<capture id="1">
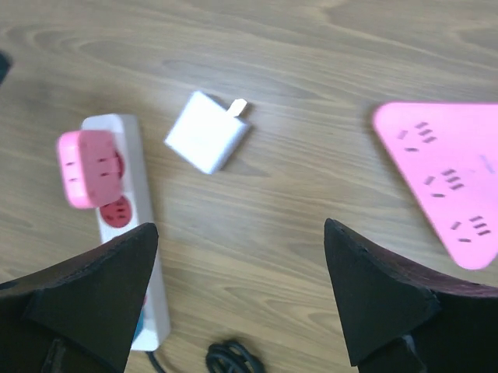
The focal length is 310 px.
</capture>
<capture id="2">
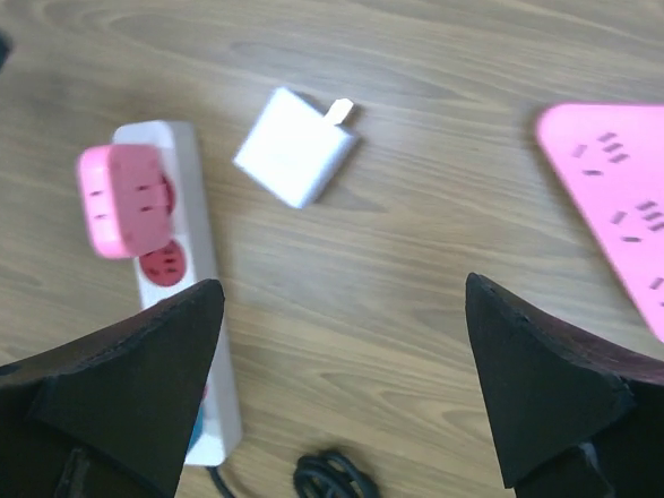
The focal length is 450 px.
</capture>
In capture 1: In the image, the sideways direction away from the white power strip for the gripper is right.
